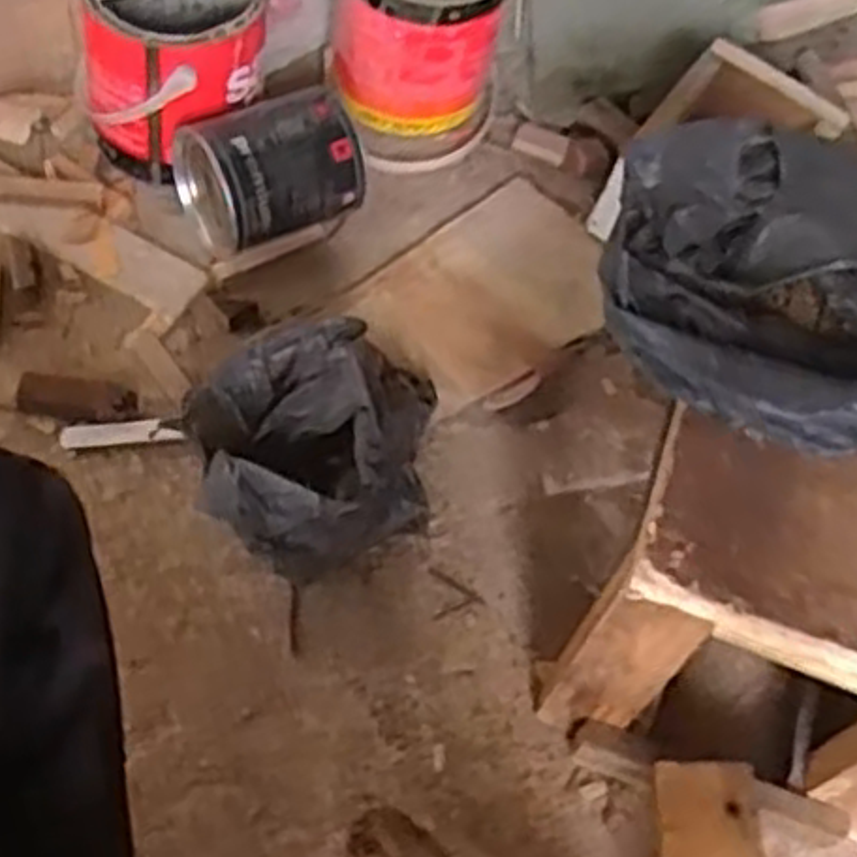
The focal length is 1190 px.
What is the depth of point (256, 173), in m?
0.923
